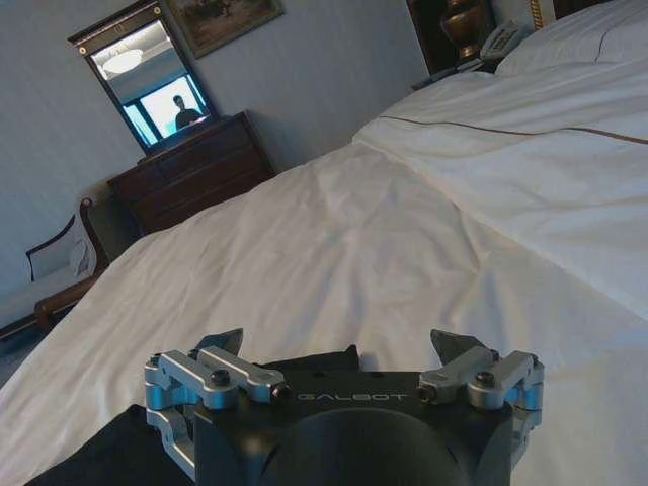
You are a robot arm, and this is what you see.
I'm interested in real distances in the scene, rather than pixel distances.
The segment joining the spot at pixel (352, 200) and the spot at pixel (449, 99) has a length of 42.6 centimeters.
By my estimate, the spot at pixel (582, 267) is 42.3 centimeters from the camera.
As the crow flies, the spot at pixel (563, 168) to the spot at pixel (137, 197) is 308.4 centimeters.
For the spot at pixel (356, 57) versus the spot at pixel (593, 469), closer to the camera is the spot at pixel (593, 469).
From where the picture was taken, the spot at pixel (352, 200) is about 91.6 centimeters away.
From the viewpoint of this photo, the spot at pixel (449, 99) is 106.5 centimeters away.
